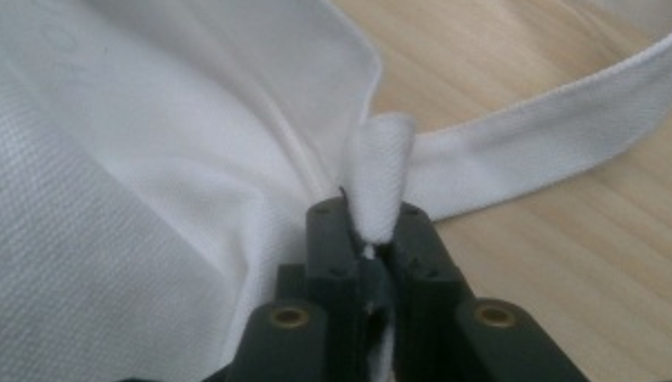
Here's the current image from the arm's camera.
[request] How far away from the viewer does point [416, 224] sit (inches)? Just the number.
[reply] 3.7
[request] Find the real distance, not the image one, between point [119, 255] and point [402, 318]. Answer in inches. Just the number.
[reply] 2.2
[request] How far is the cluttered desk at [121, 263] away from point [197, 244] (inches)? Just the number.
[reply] Not found
